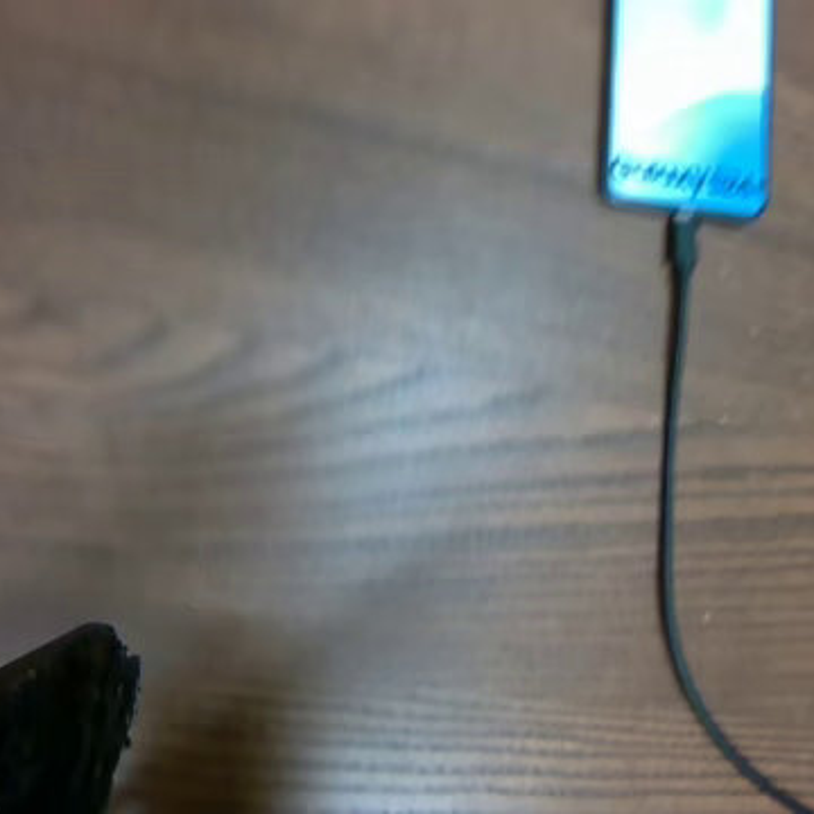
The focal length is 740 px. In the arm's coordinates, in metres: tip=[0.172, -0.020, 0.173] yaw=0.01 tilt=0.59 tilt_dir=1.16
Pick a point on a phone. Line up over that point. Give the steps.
Phone: pixel (693, 46)
Going straight down, the gripper lands at: (354, 536)
Gap right in the picture ≈ 0.136 m
Gap up in the picture ≈ 0.205 m
Picture right, in the arm's axes = (cos(yaw), sin(yaw)) = (cos(0.01), sin(0.01)) = (1.000, 0.010)
Picture up, in the arm's axes = (-sin(yaw), cos(yaw)) = (-0.010, 1.000)
Move = gap right * picture right + gap up * picture up = 0.136 * (1.000, 0.010) + 0.205 * (-0.010, 1.000) = (0.134, 0.206) m
Target = tip + move = (0.172, -0.020) + (0.134, 0.206) = (0.306, 0.186) m
Distance to move = sqrt(0.134^2 + 0.206^2) = 0.246 m
Lined up before moving (within 0.02 m)? 0.246 >= 0.02, so no
